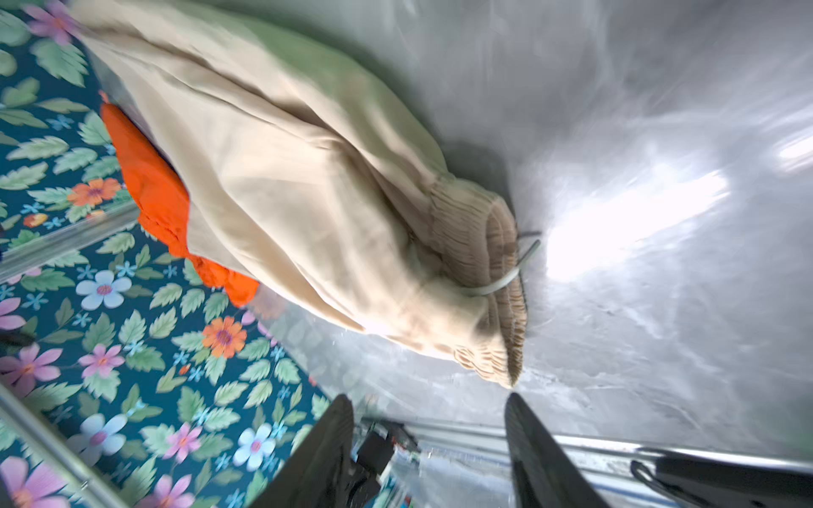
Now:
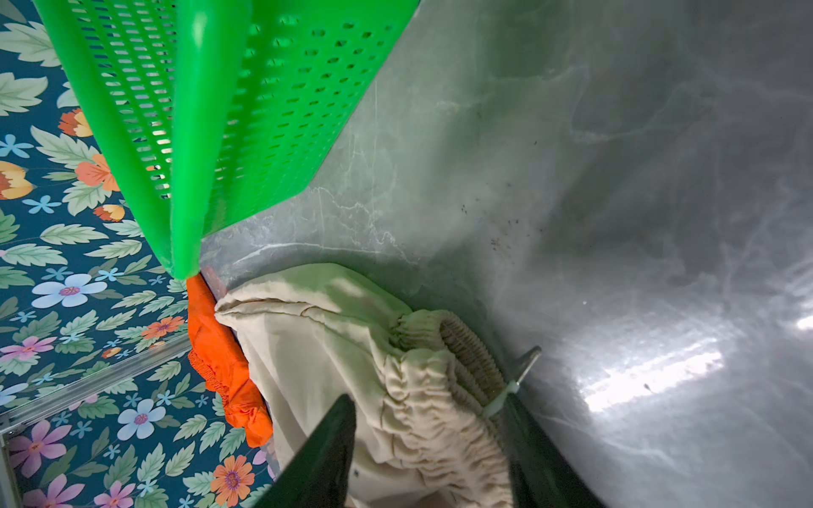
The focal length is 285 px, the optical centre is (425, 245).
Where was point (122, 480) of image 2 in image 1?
[105, 343]
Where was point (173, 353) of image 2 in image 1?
[120, 224]
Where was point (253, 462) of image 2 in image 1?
[242, 322]
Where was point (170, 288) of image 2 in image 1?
[85, 138]
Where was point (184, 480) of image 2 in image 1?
[174, 339]
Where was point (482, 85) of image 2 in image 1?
out of view
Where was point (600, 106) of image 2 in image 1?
out of view
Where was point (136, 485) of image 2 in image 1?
[122, 346]
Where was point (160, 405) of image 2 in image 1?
[123, 276]
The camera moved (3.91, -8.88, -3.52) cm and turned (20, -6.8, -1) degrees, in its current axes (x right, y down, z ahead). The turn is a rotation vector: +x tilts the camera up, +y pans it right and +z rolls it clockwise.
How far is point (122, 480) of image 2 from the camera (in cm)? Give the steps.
In image 1: (105, 343)
Lens distortion: small, but non-square pixels can throw off triangulation
Depth ≈ 65.7 cm
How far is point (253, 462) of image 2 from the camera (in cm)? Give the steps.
In image 1: (242, 322)
Lens distortion: small, but non-square pixels can throw off triangulation
Depth ≈ 77.1 cm
